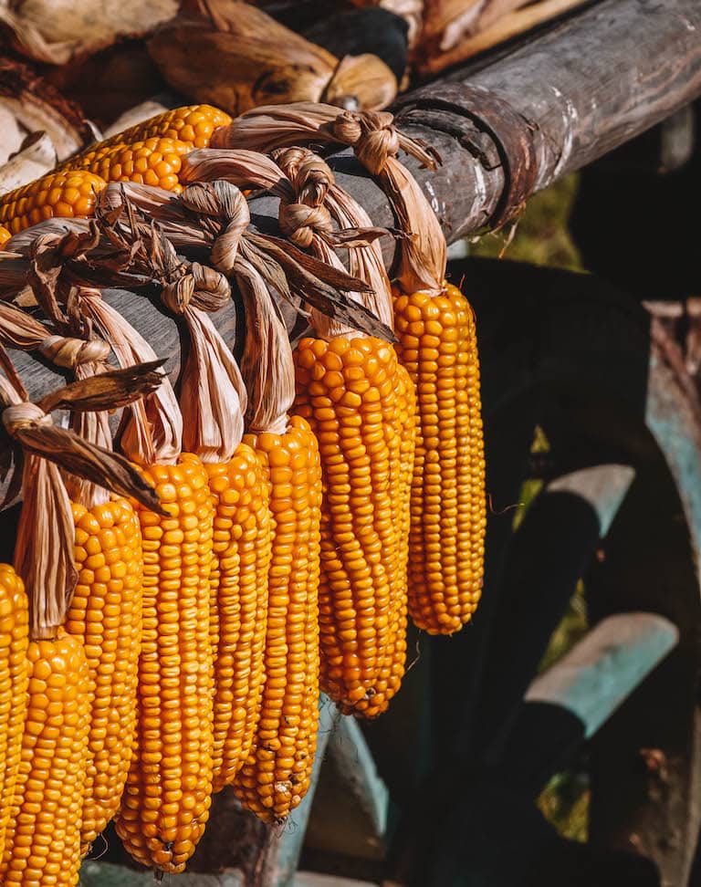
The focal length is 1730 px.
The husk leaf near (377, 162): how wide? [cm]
2.5 cm.

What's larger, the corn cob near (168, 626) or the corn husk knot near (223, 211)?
The corn cob.

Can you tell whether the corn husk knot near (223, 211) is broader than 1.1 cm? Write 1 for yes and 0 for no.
1

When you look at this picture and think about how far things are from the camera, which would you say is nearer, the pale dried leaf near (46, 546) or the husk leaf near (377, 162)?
The pale dried leaf.

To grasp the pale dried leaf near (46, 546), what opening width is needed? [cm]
2.5 cm.

